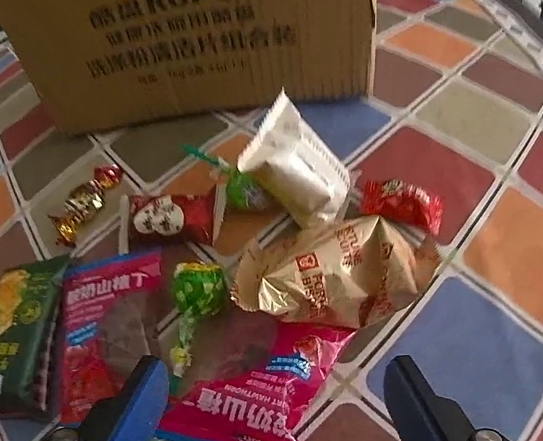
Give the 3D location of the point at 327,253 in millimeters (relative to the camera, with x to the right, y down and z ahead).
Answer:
(19, 11, 131)

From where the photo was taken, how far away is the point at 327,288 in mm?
129

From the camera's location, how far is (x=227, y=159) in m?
0.23

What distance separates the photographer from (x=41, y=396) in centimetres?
14.3

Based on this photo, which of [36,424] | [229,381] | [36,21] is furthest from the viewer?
[36,21]

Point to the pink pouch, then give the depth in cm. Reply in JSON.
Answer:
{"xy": [251, 408], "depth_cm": 11.4}

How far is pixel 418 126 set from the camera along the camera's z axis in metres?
0.23

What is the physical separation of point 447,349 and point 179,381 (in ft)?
0.37

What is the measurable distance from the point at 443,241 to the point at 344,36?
5.04 inches

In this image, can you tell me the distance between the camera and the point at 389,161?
0.693ft

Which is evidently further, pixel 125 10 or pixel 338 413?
pixel 125 10

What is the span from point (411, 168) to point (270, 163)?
0.09 metres

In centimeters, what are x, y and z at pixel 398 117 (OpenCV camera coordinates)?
(8.1, -6.8, 23.5)

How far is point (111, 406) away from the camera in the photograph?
0.08 meters

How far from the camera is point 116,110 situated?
0.823 ft

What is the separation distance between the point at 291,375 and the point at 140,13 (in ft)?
0.67

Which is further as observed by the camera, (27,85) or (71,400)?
(27,85)

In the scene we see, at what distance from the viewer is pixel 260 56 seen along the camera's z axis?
0.722ft
